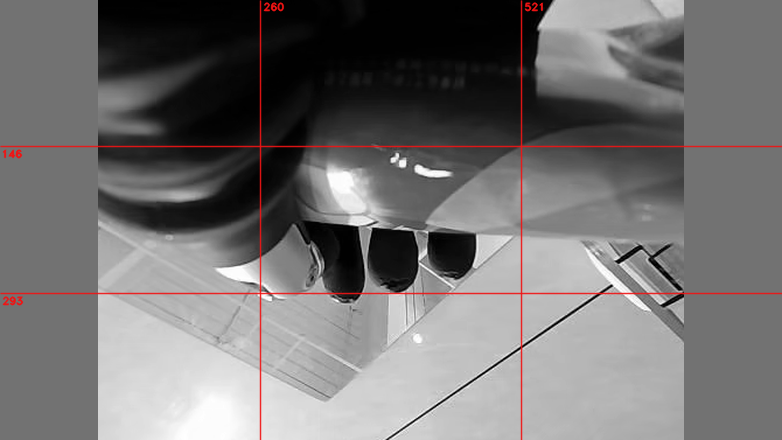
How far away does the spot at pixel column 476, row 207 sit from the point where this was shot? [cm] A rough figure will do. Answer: 8cm
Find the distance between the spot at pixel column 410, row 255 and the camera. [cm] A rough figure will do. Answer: 13cm
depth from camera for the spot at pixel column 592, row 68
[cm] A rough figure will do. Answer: 7cm
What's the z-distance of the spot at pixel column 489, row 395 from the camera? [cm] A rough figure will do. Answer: 82cm
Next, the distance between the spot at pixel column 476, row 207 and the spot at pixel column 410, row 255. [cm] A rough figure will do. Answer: 5cm
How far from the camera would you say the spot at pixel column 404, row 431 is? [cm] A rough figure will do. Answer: 87cm
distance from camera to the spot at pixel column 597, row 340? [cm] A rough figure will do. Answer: 75cm
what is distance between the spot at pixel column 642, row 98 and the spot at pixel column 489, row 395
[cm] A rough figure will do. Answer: 88cm
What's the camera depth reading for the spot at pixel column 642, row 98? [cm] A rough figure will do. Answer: 7cm
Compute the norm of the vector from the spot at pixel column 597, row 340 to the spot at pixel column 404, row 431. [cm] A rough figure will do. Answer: 48cm
